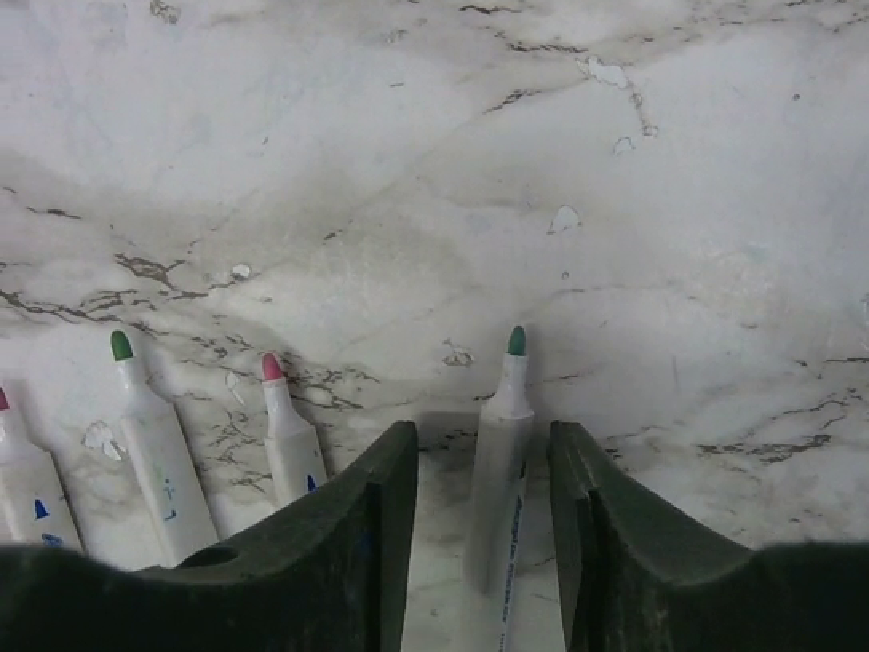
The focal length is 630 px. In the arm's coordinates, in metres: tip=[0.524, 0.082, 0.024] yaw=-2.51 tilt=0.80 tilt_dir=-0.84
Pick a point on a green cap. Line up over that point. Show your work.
Green cap: pixel (119, 341)
Where the gripper would land: (485, 432)
Offset right in the image ≈ -0.093 m
Offset up in the image ≈ 0.021 m
Image right, in the arm's axes = (cos(yaw), sin(yaw)) = (cos(-2.51), sin(-2.51)) = (-0.807, -0.590)
Image up, in the arm's axes = (-sin(yaw), cos(yaw)) = (0.590, -0.807)
Move = offset right * image right + offset up * image up = -0.093 * (-0.807, -0.590) + 0.021 * (0.590, -0.807) = (0.087, 0.038) m
Goal = tip + move = (0.524, 0.082) + (0.087, 0.038) = (0.611, 0.120) m
Distance to move = sqrt(0.087^2 + 0.038^2) = 0.095 m
Lined up before the move (within 0.02 m)? 0.095 >= 0.02, so no
